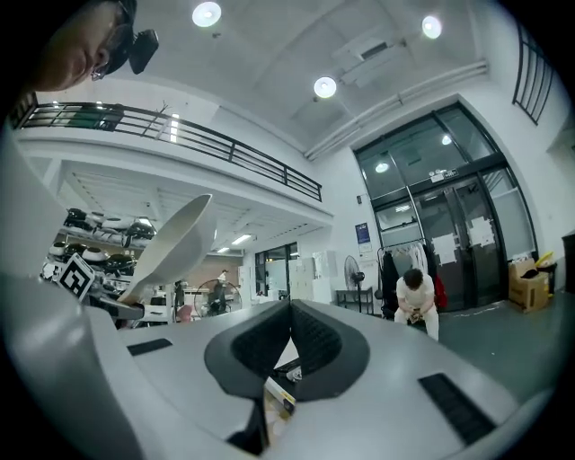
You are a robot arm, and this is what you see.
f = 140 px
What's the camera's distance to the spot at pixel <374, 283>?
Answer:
2.66 metres
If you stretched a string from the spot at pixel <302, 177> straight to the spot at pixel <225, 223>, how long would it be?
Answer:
2.55 metres
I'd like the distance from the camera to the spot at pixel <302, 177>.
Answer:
3.73 metres
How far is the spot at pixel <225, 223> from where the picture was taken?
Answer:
3.68 metres
